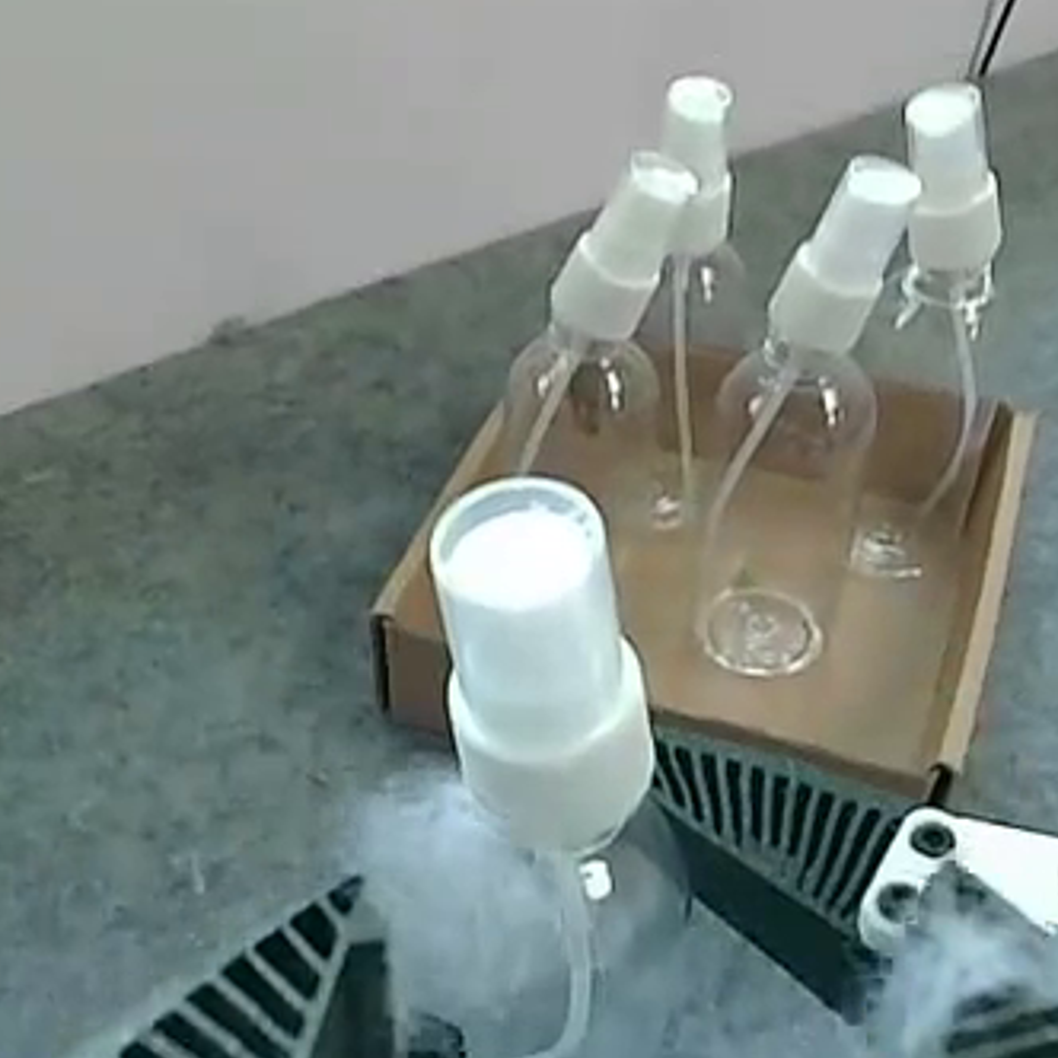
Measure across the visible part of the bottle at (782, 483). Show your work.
Actual size ≈ 14.1 cm
Endpoints: (748, 675), (836, 192)
Size in the image = √((836 - 748)² + (675 - 192)²) = 491 px
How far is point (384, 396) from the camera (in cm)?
53.5
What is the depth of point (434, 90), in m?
0.54
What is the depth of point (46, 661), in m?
0.45
